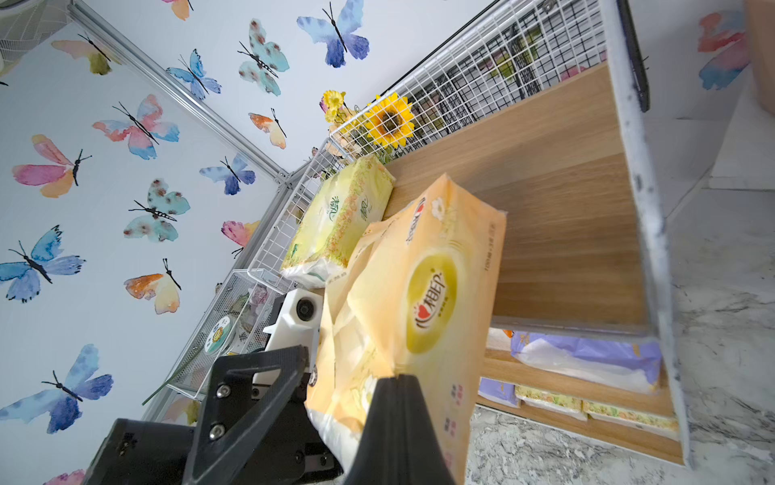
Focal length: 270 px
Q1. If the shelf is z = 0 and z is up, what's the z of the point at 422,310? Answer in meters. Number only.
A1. 0.062

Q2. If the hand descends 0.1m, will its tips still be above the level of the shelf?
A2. No

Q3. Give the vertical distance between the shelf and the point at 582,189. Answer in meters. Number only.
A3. 0.000

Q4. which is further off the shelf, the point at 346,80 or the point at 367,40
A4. point at 367,40

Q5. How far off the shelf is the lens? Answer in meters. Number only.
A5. 0.141

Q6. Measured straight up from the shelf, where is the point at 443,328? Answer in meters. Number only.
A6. 0.052

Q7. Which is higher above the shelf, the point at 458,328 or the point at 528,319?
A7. point at 458,328

